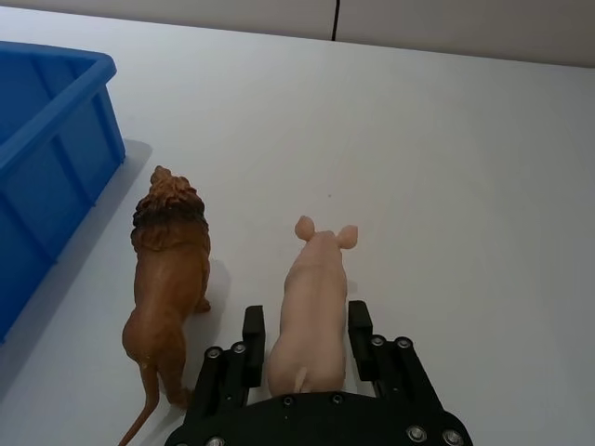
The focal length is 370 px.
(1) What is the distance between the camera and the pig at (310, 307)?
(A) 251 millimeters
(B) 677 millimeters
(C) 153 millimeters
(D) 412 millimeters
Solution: C
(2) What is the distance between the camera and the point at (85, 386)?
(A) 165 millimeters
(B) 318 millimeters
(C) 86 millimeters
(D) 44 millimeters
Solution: A
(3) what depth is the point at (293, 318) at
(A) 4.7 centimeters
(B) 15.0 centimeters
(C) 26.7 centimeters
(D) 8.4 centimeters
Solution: B
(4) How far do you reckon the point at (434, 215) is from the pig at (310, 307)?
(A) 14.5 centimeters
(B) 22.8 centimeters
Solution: A
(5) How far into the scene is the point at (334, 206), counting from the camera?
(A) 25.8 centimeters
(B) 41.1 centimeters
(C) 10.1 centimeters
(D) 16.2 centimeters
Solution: A
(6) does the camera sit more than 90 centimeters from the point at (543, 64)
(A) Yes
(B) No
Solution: B
